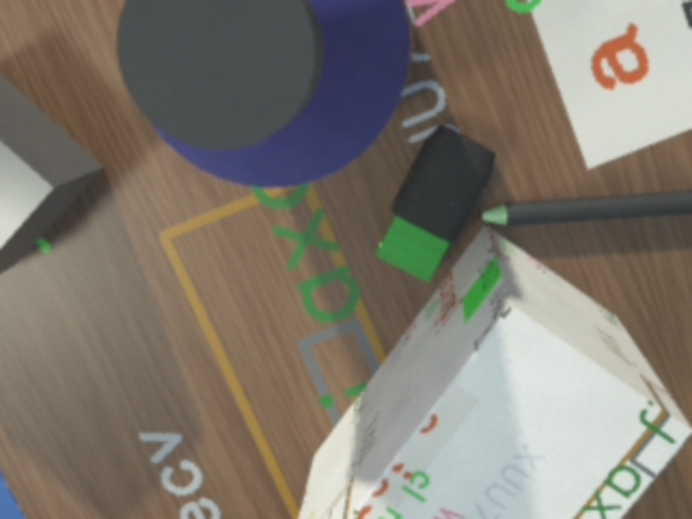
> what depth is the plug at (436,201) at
30.6 centimeters.
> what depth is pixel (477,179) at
30.4 centimeters.
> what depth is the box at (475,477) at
23.6 centimeters.
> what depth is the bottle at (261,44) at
15.4 centimeters.
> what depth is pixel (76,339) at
34.2 centimeters.
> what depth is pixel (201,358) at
34.0 centimeters.
